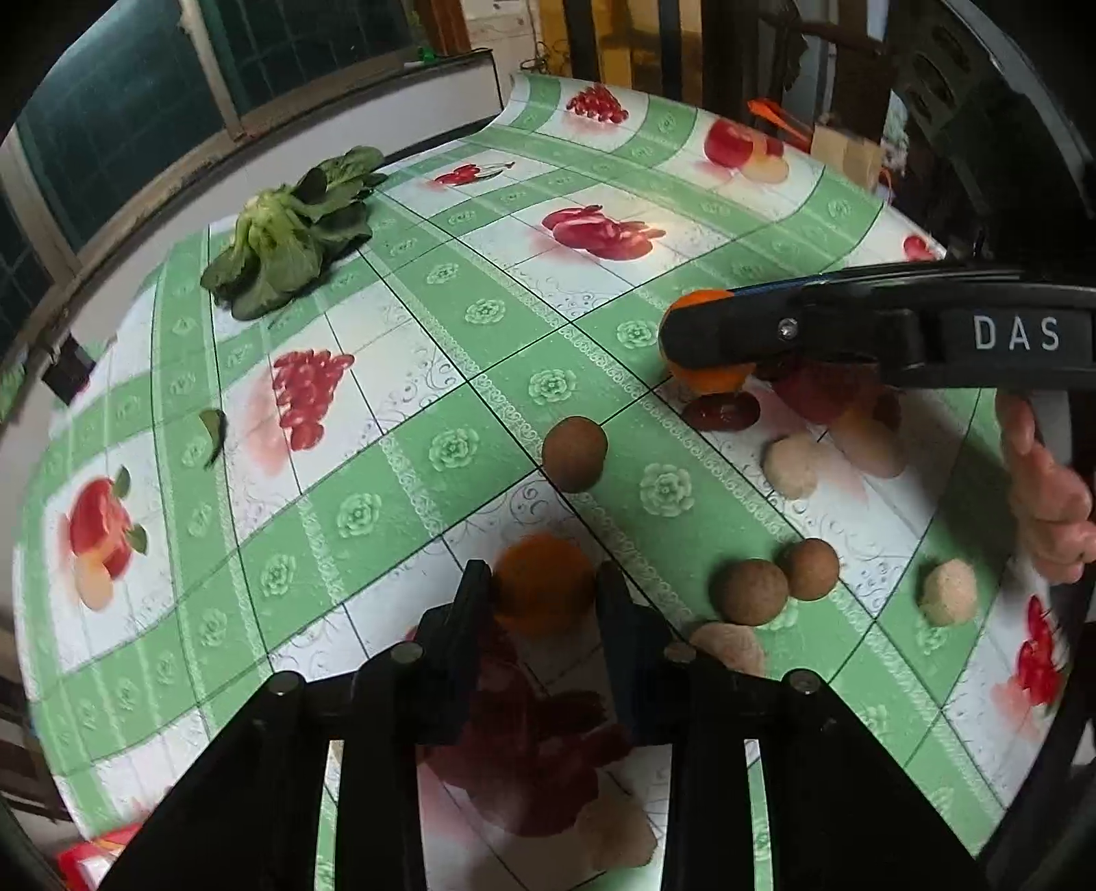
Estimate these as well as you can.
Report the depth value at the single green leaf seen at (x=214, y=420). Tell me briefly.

I'd say 20.5 cm.

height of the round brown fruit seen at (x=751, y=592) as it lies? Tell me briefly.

It's 1.9 cm tall.

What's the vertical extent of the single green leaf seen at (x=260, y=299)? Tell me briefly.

I'd say 1.8 cm.

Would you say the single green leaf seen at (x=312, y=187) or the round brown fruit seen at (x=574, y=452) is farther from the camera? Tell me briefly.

The farther one is the single green leaf.

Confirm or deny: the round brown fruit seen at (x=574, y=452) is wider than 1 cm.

yes

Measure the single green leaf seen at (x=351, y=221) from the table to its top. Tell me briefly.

It's 2.7 cm tall.

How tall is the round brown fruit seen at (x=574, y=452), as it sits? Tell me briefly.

It's 2.3 cm tall.

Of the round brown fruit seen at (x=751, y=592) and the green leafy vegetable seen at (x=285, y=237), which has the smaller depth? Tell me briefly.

The round brown fruit, it seems.

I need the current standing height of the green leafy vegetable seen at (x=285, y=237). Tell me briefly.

I'd say 6.8 cm.

